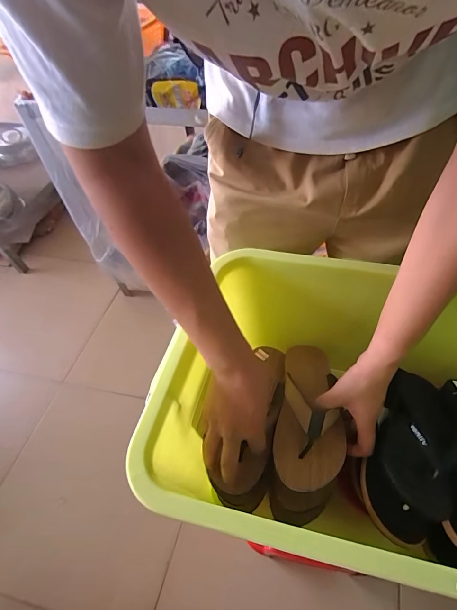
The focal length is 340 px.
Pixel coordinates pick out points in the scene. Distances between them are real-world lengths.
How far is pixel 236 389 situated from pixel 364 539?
1.123 feet

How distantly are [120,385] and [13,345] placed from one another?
28.12 inches

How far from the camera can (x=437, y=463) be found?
1.267ft

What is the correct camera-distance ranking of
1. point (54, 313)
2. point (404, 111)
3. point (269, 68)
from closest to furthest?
point (269, 68), point (404, 111), point (54, 313)

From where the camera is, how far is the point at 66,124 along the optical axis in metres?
0.29

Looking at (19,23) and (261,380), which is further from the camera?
(261,380)

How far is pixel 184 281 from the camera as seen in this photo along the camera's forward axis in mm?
368

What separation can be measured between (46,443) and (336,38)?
1383mm

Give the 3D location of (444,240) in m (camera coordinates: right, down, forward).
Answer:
(0.228, -0.067, 0.341)

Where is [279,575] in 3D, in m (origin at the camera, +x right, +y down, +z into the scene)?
(0.147, 0.782, 0.895)

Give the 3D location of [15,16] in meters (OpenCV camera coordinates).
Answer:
(-0.131, -0.178, 0.242)

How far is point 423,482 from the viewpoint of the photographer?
0.38m

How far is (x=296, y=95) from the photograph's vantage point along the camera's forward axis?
37.1 centimetres

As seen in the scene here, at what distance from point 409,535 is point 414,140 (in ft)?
1.79

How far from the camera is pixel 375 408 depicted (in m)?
0.42

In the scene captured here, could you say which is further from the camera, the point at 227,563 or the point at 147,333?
the point at 147,333

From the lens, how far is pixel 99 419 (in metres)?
1.34

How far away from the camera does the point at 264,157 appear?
20.35 inches

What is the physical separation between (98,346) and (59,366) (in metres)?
0.55

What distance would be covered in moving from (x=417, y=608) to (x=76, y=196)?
1.51 m

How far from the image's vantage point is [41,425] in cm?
122.8

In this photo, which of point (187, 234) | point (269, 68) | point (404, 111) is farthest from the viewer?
point (404, 111)

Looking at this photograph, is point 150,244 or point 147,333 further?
point 147,333
